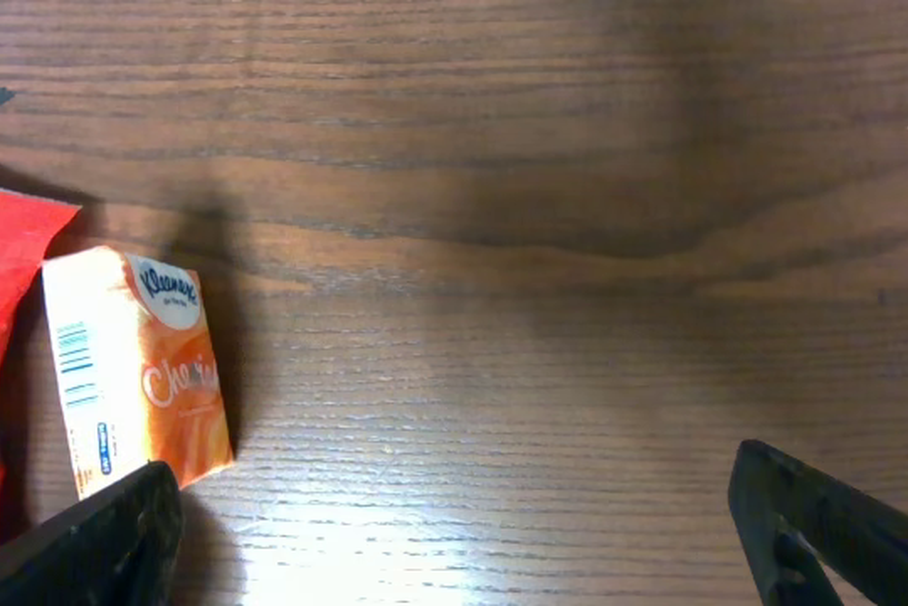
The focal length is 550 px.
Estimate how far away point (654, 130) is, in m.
0.198
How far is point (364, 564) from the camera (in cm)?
19.3
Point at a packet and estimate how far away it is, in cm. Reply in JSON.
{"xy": [131, 344], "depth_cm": 15.4}
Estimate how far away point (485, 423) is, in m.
0.194
